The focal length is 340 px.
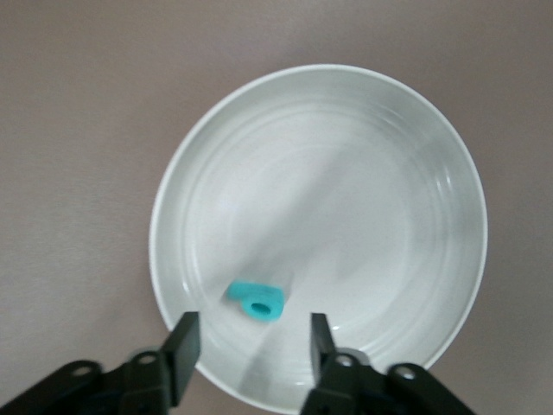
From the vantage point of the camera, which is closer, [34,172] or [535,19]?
[34,172]

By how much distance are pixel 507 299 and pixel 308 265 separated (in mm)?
157

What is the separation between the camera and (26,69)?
17.7 centimetres

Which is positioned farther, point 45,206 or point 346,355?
point 45,206

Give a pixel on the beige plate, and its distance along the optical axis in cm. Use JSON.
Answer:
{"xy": [448, 190], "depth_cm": 21.1}

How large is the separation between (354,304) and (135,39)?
0.204m

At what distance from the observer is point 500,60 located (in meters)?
0.226

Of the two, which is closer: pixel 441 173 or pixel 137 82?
pixel 137 82

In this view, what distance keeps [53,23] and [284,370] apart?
0.235 meters

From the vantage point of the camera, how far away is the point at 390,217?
0.213m

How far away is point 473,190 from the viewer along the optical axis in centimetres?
20.5

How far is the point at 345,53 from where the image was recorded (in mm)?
207

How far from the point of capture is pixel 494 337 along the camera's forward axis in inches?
9.56

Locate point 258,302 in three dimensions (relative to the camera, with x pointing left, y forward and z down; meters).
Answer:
(0.012, 0.194, 0.054)

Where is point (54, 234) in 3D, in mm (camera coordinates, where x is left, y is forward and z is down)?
(125, 185, 14)

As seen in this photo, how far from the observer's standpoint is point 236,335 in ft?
0.644

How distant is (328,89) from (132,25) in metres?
0.115

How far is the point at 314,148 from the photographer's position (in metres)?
0.199
